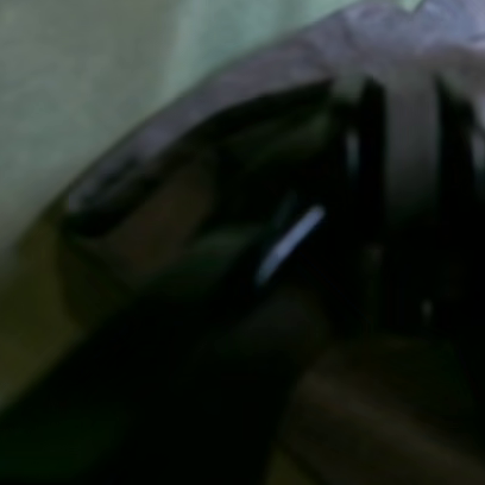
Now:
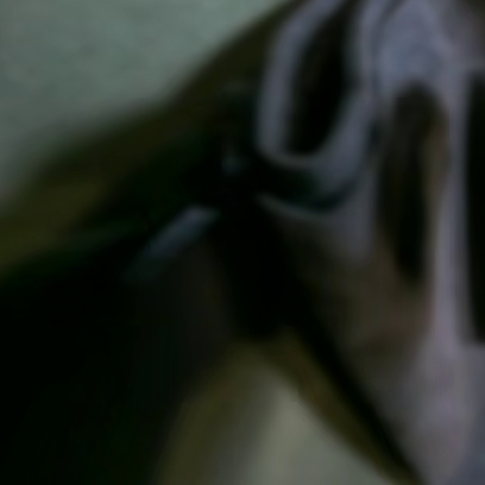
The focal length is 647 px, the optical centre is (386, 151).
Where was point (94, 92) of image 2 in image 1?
[13, 198]
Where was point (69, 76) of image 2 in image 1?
out of view
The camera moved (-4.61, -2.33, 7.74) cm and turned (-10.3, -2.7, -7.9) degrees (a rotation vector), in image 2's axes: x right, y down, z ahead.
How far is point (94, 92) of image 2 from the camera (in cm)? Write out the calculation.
In image 1: (13, 198)
Lens distortion: small
Corrected for the turn = (13, 198) rotated by (10.3, 2.7, 7.9) degrees = (54, 33)
Shift in y = 33 - 92 = -59 px
Pixels from centre = 33 - 151 = -118 px
Depth = (focal length * move down - pixels from centre * move ahead) / shift = (647 * (-2.33) - (-118) * 7.74) / (-59) = (-1507.51 - (-913.32)) / (-59) = -594.19 / (-59) = 10.1 cm
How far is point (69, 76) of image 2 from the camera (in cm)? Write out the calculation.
In image 1: out of view, so can't triangulate
Estimated depth: about 10.2 cm
